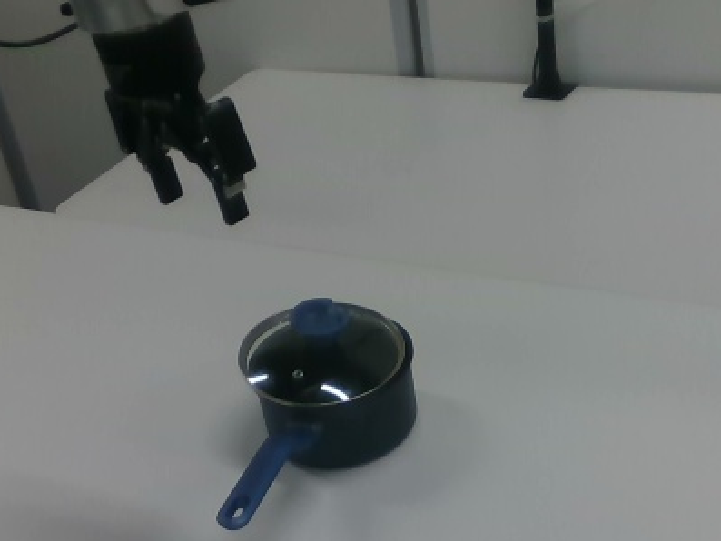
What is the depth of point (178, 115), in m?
0.846
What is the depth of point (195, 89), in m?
0.841
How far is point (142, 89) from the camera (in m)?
0.825
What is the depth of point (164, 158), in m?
0.933
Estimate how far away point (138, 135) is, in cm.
89.5
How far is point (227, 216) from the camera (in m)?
0.879
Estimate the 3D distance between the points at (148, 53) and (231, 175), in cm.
10.7
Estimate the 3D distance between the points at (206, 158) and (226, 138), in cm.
3.2
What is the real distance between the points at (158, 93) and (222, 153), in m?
0.065
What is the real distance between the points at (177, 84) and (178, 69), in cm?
1.1
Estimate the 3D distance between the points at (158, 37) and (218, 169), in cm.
10.9
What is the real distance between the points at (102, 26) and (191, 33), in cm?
7.0
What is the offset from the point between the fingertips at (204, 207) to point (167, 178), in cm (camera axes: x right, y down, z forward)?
-3.4, -2.7, 1.9
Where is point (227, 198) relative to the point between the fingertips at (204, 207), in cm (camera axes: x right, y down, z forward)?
2.7, -0.2, -4.9
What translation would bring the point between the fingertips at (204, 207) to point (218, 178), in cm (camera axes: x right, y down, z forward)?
2.3, -1.6, -6.7
